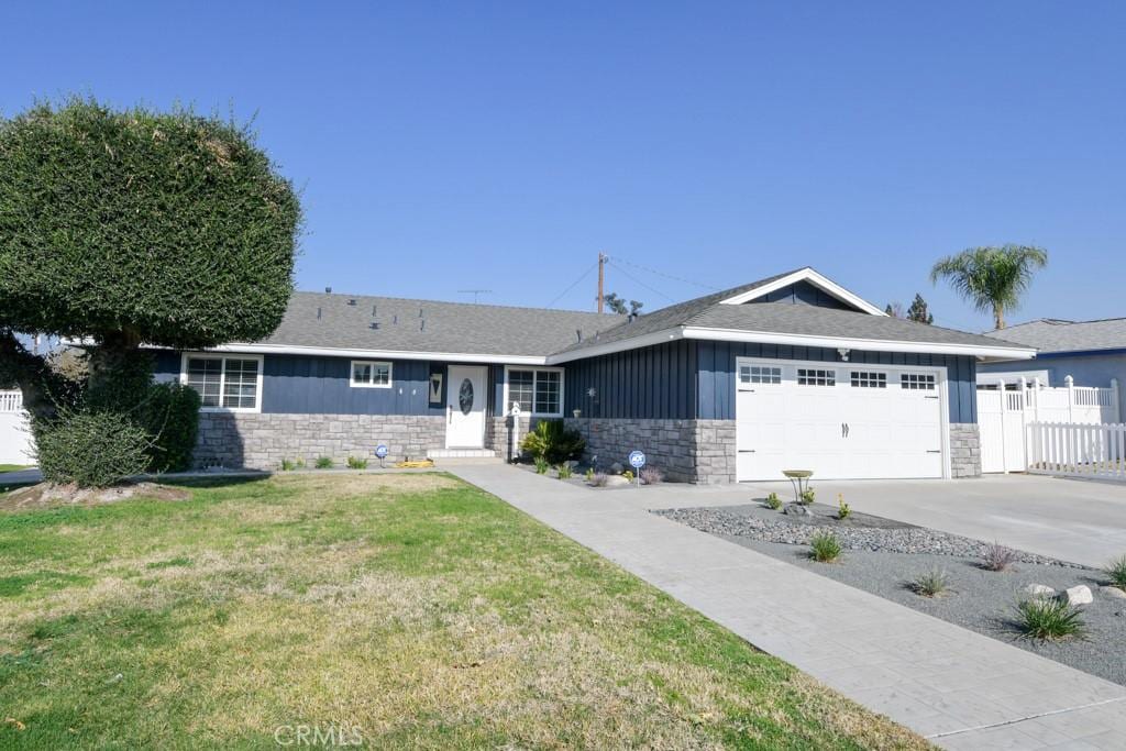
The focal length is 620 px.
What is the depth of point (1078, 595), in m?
4.859
